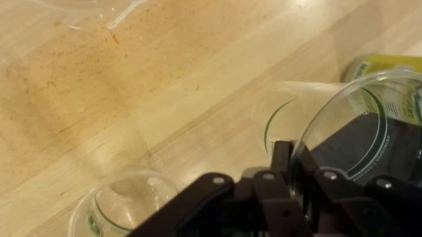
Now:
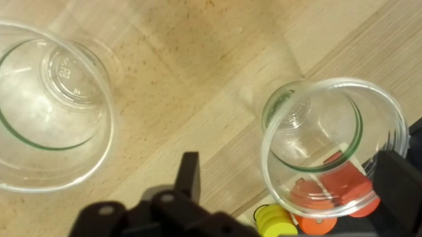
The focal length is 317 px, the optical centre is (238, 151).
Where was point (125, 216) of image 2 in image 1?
on the gripper
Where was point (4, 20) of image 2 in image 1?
out of view
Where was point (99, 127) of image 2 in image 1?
out of view
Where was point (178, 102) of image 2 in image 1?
[9, 168]
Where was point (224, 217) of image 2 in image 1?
on the gripper
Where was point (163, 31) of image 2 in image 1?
out of view
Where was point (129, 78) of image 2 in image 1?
out of view
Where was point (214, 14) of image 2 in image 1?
[55, 93]
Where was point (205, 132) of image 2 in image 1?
[38, 198]
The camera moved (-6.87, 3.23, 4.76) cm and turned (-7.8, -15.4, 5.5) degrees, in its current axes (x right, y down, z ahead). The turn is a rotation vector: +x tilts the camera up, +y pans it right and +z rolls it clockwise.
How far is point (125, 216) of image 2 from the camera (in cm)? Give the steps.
In image 1: it moves with the camera, so can't triangulate
Depth ≈ 10.3 cm
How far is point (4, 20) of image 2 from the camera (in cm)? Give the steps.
In image 1: out of view, so can't triangulate
Depth ≈ 23.8 cm
